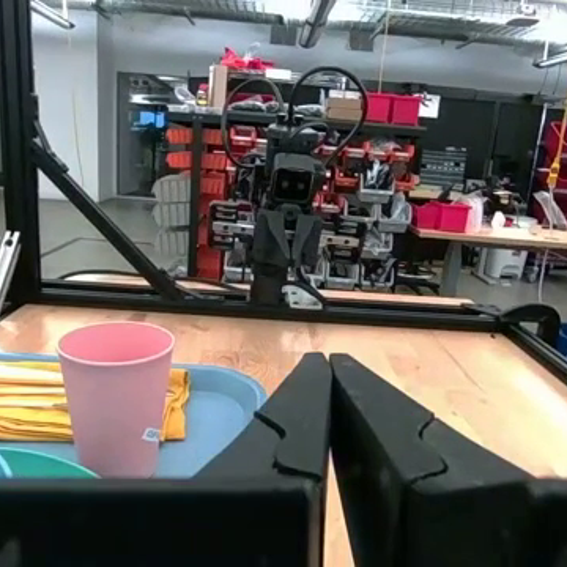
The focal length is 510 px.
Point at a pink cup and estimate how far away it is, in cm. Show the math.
Location: (117, 408)
Edges: (68, 399), (164, 399)
Apparent span = 164 − 68 = 96 px
Actual span ≈ 6.3 cm
Distance from the camera = focal length × actual span / apparent span = 510 × 6.3 / 96 = 33.5 cm
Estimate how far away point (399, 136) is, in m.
2.22
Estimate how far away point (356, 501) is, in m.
0.08
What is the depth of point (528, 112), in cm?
380.1
